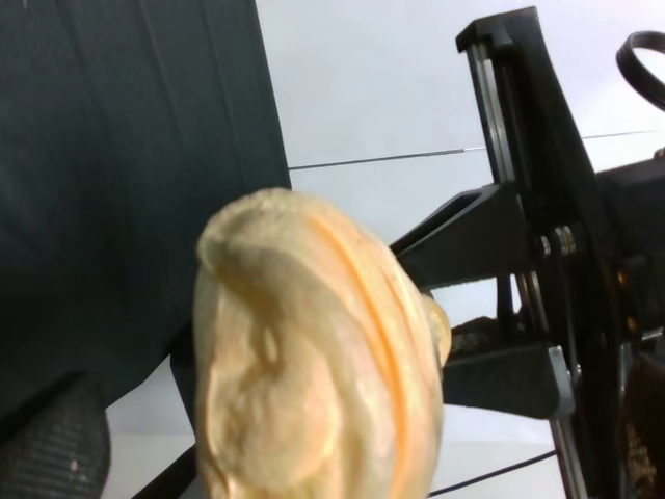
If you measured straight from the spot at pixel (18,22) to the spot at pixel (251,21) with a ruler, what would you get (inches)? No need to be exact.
14 inches

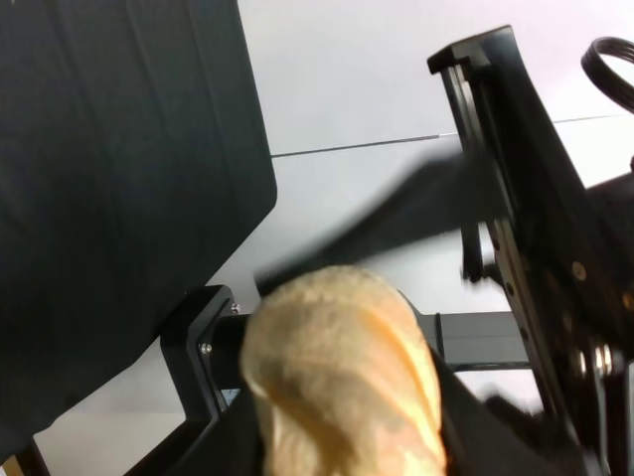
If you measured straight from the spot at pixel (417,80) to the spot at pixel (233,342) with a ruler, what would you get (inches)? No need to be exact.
17 inches

